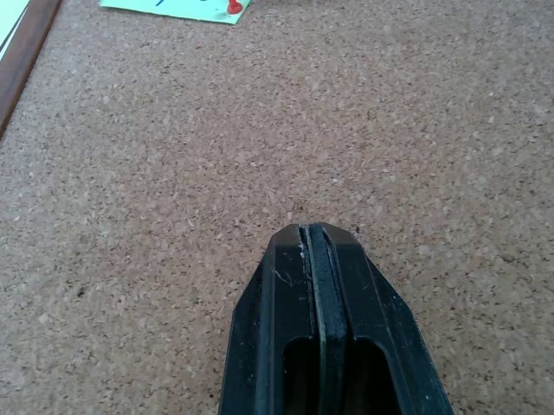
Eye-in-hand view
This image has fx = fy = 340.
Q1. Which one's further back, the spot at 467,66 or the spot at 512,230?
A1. The spot at 467,66

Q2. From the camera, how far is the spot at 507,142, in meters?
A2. About 0.114 m

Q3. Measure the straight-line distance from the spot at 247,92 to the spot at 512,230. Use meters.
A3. About 0.106 m

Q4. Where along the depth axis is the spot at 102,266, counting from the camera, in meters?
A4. About 0.113 m

